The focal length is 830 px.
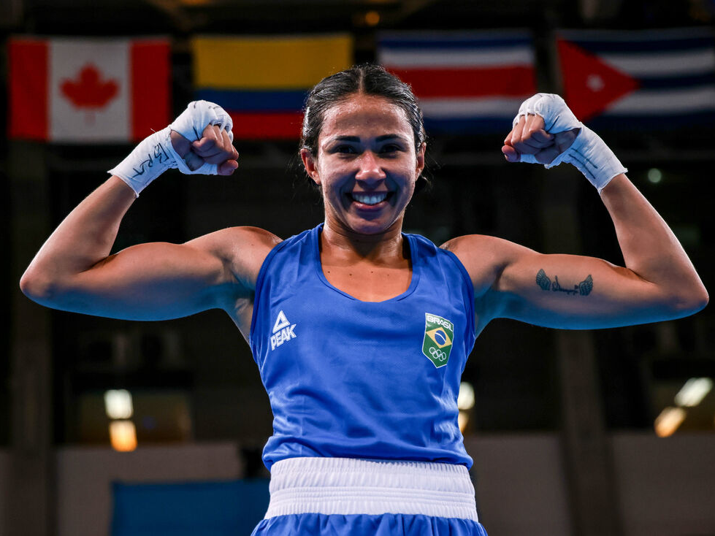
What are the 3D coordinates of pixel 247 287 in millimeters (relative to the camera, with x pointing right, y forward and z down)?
(-273, 2061, 48)

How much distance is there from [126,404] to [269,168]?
2936 mm

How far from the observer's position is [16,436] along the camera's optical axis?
7806 mm

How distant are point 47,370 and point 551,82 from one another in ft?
18.8

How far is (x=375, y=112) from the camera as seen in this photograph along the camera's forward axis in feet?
6.65

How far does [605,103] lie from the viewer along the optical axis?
23.2 ft

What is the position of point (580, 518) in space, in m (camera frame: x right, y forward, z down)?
(2.12, 7.89, 2.38)

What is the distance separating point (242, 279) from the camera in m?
2.06

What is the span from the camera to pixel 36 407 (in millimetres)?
7881

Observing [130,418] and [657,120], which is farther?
[130,418]

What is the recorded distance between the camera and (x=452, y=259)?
81.8 inches

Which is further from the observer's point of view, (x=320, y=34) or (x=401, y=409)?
(x=320, y=34)

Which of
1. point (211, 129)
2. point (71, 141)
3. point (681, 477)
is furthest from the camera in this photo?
point (681, 477)

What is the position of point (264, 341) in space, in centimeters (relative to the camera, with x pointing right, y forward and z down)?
(-22, 193, 17)

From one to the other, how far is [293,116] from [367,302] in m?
5.31

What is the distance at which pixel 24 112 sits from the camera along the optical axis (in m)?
6.86

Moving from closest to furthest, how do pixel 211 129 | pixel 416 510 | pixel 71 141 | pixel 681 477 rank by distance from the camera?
1. pixel 416 510
2. pixel 211 129
3. pixel 71 141
4. pixel 681 477

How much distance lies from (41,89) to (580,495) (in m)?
6.07

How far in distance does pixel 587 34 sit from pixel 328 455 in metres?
6.35

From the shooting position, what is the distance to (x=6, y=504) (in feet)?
25.7

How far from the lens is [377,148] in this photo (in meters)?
2.01

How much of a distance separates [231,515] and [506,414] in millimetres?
3271

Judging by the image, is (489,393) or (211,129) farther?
(489,393)
